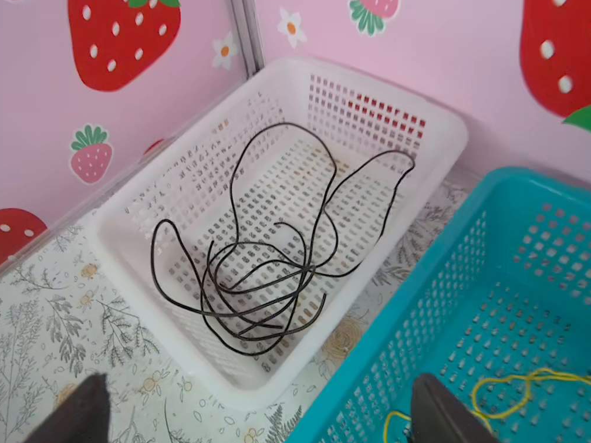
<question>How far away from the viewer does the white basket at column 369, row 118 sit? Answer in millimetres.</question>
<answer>490 mm.</answer>
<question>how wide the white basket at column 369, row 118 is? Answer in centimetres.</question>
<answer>35.4 cm.</answer>
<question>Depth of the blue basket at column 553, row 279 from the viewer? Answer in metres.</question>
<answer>0.378 m.</answer>
